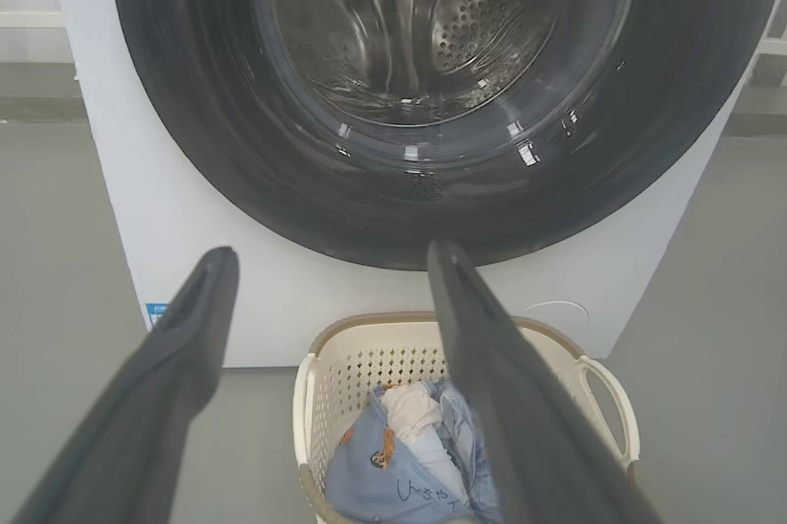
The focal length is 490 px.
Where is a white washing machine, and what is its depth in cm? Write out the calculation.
Pixel: (415, 16)
Opposite edges: (84, 93), (733, 93)
Span in pixels = 733 − 84 = 649 px
Real span ≈ 53.7 cm
Depth = focal length × real span ÷ span in pixels = 490 × 53.7 ÷ 649 = 40.5 cm
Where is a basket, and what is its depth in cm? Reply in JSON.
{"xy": [375, 348], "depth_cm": 56.0}
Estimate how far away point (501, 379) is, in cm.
7.5
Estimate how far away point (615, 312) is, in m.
0.603
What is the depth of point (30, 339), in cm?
67.2
